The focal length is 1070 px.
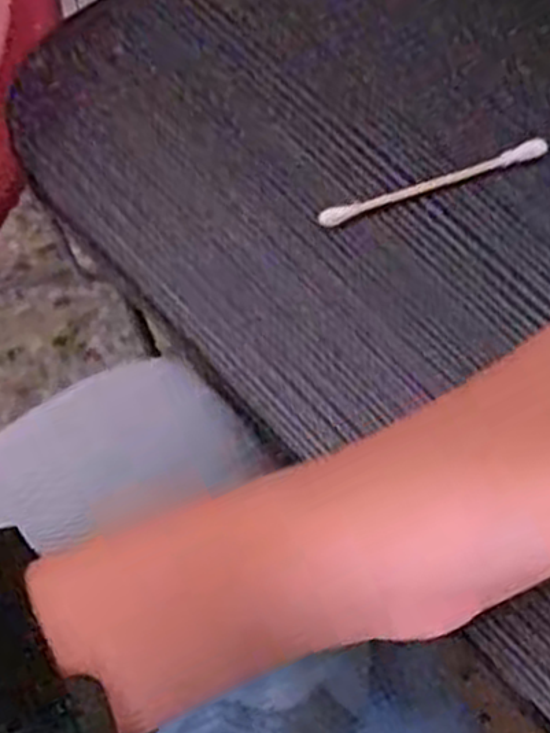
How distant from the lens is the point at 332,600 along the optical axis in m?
0.216

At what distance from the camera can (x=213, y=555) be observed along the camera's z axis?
0.221m

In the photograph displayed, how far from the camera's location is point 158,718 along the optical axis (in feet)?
0.774

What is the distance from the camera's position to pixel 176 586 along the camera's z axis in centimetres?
22.2

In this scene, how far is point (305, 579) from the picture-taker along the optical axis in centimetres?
21.4

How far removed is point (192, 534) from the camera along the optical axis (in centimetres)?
22.3

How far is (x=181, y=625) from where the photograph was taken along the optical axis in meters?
0.221

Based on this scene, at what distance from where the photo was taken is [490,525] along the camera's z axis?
20.1cm
